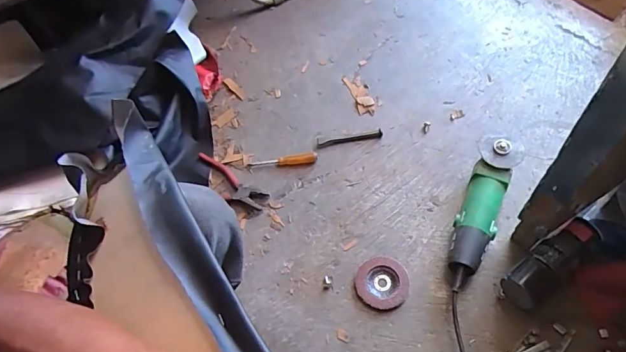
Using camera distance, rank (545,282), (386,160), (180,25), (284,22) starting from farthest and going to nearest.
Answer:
(284,22), (180,25), (386,160), (545,282)

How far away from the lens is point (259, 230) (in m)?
0.785

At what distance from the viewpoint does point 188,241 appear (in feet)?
1.176

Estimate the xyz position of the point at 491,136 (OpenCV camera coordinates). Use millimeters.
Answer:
(326, -72, 752)

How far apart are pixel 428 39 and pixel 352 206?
0.508 m

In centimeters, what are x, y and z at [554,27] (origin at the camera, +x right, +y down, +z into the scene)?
(58.6, -36.1, 100.4)

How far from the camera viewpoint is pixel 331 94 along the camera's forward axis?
94.0 cm

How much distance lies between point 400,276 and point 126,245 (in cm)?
45.5

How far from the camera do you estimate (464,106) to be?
2.962 feet

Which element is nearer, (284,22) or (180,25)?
(180,25)

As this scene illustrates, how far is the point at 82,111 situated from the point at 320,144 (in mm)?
473

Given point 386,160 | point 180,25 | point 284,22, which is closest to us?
point 386,160

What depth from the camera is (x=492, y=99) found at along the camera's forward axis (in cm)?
90.5

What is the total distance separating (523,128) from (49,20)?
100.8 centimetres

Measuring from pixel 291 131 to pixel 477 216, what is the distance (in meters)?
0.414

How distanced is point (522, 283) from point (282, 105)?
59.7 centimetres

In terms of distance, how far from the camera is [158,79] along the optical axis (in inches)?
34.59

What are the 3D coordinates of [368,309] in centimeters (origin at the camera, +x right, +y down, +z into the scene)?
(9.4, 22.2, 68.4)

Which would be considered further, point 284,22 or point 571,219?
point 284,22

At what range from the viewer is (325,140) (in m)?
0.878

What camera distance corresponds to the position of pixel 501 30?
102.1 cm

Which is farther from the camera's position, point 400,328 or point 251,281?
point 251,281

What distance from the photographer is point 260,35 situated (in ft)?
3.533
